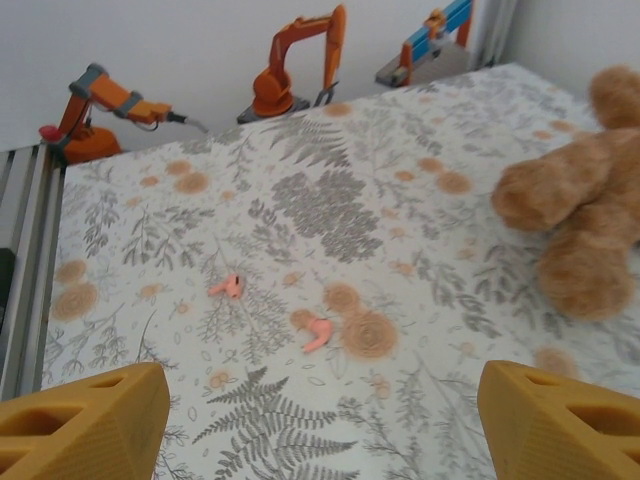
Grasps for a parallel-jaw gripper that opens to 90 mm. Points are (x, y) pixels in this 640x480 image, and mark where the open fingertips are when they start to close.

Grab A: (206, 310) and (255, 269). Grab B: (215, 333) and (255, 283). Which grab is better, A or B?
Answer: A

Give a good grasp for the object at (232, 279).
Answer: [[210, 312], [251, 266]]

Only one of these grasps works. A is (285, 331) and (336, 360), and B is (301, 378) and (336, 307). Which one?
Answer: B

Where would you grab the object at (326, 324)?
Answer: [[295, 326], [346, 341]]

